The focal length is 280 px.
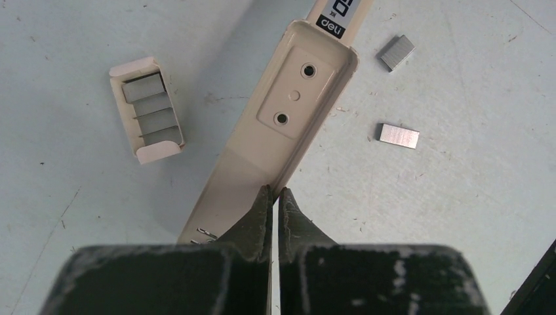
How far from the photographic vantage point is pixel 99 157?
196 millimetres

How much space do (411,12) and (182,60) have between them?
0.162 metres

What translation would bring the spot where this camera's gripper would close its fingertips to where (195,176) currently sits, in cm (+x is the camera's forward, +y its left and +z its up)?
(4.9, 5.8, 0.5)

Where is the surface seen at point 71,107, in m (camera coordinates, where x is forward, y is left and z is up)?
(0.193, 0.144, 0.035)

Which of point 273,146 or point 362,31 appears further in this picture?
point 362,31

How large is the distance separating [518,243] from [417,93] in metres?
0.135

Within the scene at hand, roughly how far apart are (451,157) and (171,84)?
205 mm

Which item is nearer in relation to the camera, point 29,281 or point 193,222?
point 193,222

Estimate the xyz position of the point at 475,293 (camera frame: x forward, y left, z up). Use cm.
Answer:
(3.0, -2.1, -1.4)

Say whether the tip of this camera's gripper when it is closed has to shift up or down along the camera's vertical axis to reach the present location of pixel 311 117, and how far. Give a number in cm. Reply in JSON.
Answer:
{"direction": "up", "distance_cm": 3.7}

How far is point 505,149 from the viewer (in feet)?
0.662

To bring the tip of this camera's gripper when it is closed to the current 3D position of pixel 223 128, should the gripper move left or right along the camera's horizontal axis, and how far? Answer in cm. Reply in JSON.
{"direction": "left", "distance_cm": 3.8}

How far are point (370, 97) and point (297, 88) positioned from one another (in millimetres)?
89

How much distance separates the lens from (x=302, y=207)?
7.92 inches

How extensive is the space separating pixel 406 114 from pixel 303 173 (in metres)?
0.084

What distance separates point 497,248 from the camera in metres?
0.207

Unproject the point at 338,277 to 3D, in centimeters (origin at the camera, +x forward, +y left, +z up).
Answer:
(3.1, -0.6, -1.3)

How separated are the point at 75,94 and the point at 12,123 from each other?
48 millimetres

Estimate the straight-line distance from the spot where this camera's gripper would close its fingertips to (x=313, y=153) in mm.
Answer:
60

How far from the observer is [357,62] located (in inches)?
4.78

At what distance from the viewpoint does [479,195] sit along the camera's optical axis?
204mm

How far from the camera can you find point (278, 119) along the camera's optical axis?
13.3cm

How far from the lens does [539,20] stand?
0.196 m

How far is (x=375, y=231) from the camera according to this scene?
20.4 cm

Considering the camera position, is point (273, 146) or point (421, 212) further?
point (421, 212)
